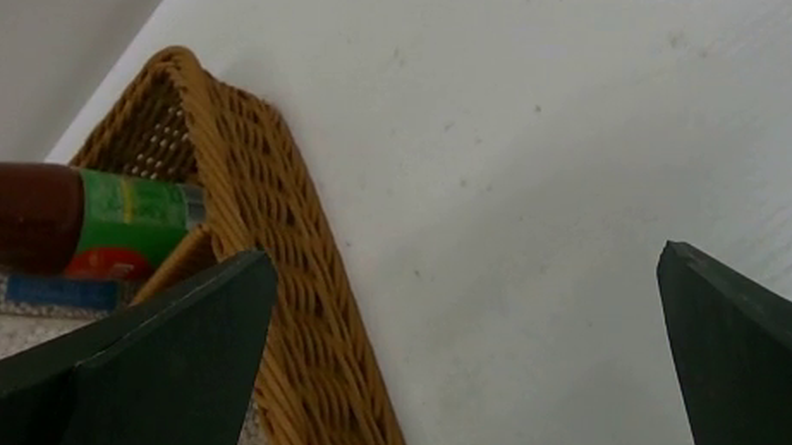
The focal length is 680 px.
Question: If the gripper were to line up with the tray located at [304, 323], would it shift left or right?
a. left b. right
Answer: a

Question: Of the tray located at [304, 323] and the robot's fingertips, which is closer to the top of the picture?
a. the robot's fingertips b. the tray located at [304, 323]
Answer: a

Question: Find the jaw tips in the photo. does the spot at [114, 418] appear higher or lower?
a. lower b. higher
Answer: a

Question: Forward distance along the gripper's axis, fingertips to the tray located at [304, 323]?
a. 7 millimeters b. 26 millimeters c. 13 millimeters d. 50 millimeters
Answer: d

